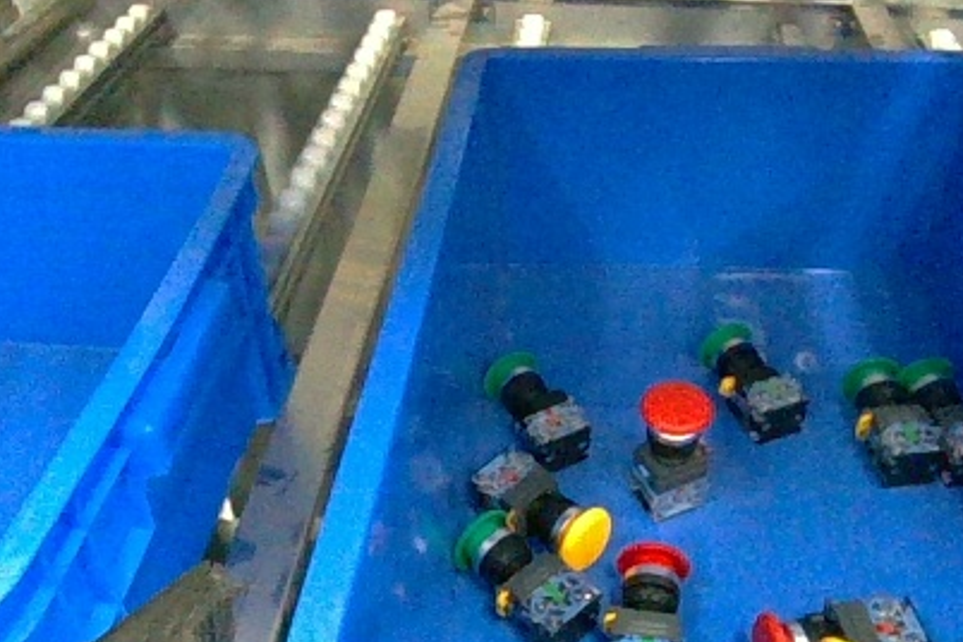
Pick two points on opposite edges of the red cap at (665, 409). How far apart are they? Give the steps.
Actual size: about 3.8 cm
Opposite edges: (640, 409), (712, 409)
Size in the image = 712 - 640 = 72 px
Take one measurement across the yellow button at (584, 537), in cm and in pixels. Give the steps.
Actual size: about 3.4 cm
Opposite edges: (570, 567), (599, 509)
Size in the image = sqrt((599 - 570)^2 + (567 - 509)^2) = 65 px
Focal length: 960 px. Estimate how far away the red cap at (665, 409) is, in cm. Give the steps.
Distance from the camera = focal length * actual size / size in the image = 960 * 3.8 / 72 = 50.7 cm
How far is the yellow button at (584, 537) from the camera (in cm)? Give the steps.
Distance from the camera = focal length * actual size / size in the image = 960 * 3.4 / 65 = 50.2 cm
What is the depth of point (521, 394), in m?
0.599
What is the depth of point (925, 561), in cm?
52.0
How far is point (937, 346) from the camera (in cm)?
64.7
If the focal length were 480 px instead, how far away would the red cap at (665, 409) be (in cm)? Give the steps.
Distance from the camera = focal length * actual size / size in the image = 480 * 3.8 / 72 = 25.3 cm
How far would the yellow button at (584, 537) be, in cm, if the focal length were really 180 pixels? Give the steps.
Distance from the camera = focal length * actual size / size in the image = 180 * 3.4 / 65 = 9.4 cm
